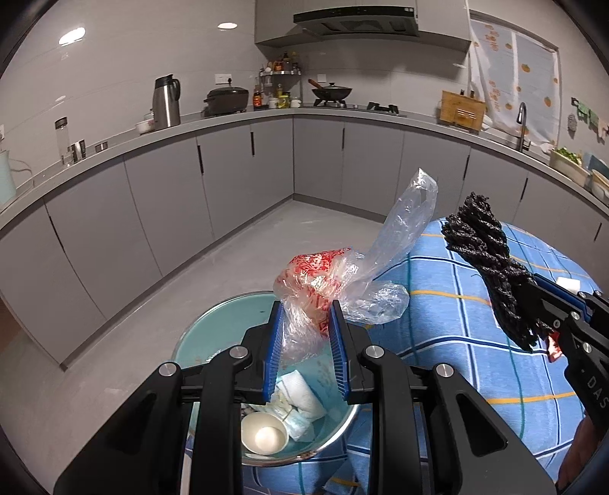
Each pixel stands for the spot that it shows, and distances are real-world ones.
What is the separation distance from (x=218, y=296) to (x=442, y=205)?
145.3cm

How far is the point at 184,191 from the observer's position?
1.04 metres

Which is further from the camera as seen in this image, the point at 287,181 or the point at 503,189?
the point at 287,181

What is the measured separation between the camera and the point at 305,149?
167.4cm

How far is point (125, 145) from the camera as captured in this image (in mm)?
662

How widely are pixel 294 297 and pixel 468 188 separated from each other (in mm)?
1533

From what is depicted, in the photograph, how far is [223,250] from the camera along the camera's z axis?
1408 mm

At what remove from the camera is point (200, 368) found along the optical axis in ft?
0.24

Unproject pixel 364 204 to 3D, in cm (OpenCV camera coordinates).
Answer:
(43.6, -33.8, 166.5)

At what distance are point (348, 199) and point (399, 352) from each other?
5.057ft

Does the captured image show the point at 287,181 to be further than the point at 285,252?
Yes

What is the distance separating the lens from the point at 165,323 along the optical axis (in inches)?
37.09

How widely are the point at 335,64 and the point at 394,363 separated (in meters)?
2.33

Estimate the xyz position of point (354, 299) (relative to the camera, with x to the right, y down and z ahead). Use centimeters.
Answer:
(2.9, 2.8, 13.3)

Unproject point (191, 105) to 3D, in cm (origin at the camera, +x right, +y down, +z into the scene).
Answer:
(-84.6, -107.7, 135.8)

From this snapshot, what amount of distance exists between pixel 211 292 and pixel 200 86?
150.8 centimetres

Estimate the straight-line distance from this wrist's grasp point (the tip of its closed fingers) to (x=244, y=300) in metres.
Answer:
0.20

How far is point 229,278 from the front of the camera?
47.71 inches

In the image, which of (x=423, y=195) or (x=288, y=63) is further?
(x=288, y=63)

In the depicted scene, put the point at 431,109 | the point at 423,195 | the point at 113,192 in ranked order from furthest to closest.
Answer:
the point at 431,109 > the point at 113,192 > the point at 423,195

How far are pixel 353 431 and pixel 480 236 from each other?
293mm

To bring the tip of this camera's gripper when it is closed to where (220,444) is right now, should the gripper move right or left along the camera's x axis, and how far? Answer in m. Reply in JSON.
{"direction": "left", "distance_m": 0.020}

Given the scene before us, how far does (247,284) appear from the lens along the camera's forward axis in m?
1.18

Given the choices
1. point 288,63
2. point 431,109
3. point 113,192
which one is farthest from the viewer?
point 288,63

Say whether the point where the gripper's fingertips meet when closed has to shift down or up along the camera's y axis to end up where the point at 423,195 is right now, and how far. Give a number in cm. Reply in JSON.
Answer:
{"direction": "up", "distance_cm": 6.4}

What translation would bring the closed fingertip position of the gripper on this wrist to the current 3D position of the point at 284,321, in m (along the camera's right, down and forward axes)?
(-0.011, 0.002, -0.012)

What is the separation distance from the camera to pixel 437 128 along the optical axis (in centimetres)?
109.7
